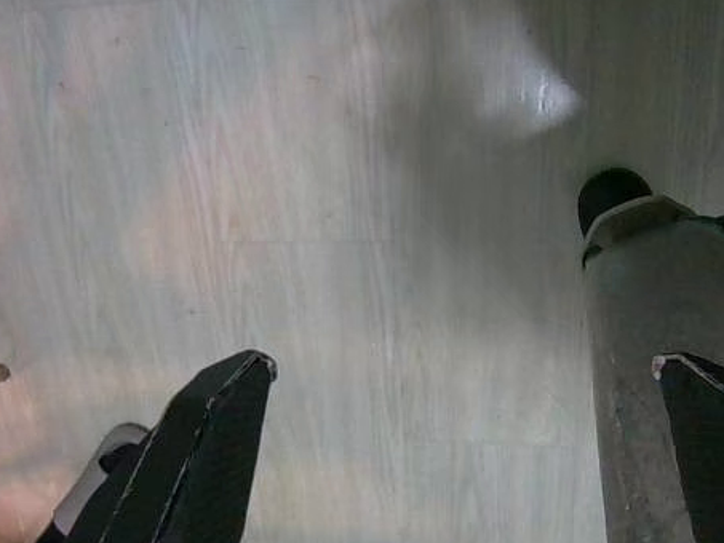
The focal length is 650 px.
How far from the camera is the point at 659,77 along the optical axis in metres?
0.557

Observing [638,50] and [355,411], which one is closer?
[638,50]

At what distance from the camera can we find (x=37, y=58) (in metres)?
0.703

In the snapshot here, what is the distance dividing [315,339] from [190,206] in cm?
19.0

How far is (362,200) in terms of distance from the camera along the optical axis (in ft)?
2.159

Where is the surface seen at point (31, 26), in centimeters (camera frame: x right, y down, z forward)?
(-33.0, -24.6, 69.5)

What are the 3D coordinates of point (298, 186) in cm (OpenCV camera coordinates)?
(-6.2, -8.5, 66.5)

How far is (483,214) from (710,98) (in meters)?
0.228

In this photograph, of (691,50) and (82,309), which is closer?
(691,50)

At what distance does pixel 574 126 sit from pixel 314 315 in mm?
327

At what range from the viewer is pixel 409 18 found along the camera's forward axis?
0.594 m

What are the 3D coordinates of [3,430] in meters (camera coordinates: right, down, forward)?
(-0.440, 0.197, 0.844)

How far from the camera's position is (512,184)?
0.623 metres

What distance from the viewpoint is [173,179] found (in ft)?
2.291

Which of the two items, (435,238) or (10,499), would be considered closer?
(435,238)

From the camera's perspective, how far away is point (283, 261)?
2.276ft

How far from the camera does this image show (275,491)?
0.786 m

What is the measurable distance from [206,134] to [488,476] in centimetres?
47.8

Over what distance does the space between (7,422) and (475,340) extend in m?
0.588

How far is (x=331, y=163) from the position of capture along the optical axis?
0.652 metres

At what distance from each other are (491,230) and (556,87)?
14.8cm
